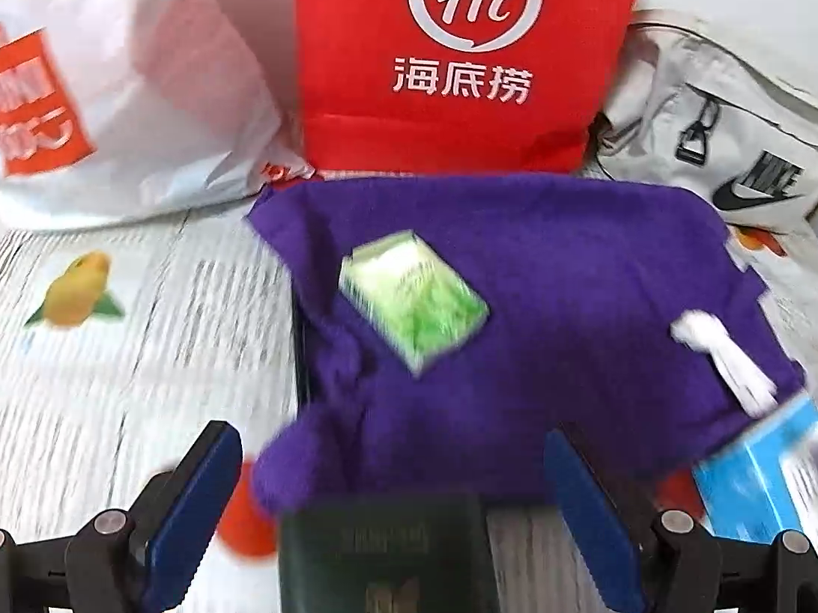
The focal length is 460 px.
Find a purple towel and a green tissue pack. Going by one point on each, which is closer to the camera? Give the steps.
Purple towel: pixel (520, 310), depth: about 28.4 cm
Green tissue pack: pixel (411, 299), depth: about 24.9 cm
Compare the depths: 24.9 < 28.4
Closer to the camera: green tissue pack
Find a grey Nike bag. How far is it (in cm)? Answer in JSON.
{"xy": [722, 131], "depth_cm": 30.0}
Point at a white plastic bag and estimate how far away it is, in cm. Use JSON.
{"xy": [86, 34], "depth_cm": 16.1}
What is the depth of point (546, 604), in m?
0.186
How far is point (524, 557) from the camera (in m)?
0.200
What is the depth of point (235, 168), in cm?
29.8
